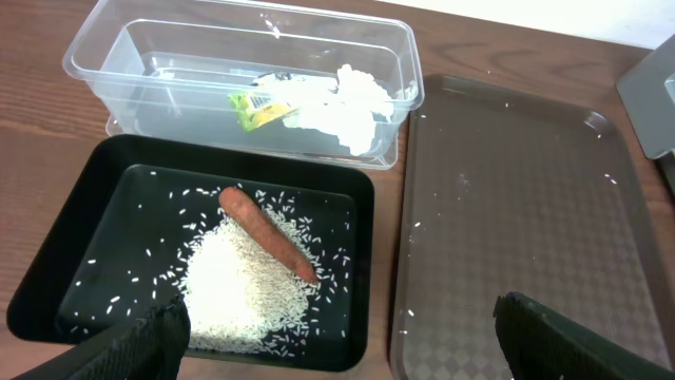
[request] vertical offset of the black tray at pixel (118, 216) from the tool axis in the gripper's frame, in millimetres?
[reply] down: 96
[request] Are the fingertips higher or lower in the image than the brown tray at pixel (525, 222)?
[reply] Lower
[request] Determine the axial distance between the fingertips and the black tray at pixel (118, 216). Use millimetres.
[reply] 213
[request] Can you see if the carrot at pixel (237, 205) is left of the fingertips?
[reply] Yes
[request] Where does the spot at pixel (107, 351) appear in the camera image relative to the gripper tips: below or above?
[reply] Below
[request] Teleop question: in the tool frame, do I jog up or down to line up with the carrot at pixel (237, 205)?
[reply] down
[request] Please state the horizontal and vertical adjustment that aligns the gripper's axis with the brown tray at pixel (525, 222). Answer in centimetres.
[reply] right: 21.4; down: 13.3
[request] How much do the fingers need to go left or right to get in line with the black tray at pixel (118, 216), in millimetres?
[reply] left: 214
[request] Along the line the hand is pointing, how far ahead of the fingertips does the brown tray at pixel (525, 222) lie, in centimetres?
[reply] 26.6
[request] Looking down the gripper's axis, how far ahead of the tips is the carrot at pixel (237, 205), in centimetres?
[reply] 21.1
